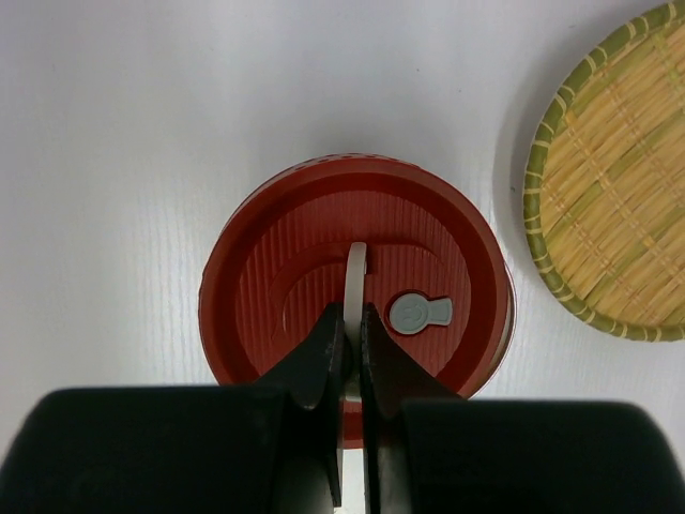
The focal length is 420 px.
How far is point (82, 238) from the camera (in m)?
0.230
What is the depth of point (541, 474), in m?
0.030
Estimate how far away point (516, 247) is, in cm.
24.1
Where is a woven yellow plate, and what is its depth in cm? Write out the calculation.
Pixel: (605, 171)
Endpoints: (604, 41), (604, 331)
Apparent size = 331 - 41 = 290 px
True size: about 15.0 cm
Depth = focal length * true size / apparent size = 420 * 15.0 / 290 = 21.7 cm
